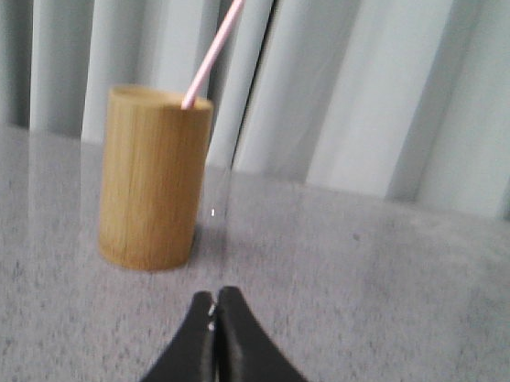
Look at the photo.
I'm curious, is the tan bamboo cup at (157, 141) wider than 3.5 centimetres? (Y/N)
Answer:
Y
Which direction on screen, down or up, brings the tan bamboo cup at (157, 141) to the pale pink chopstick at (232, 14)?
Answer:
up
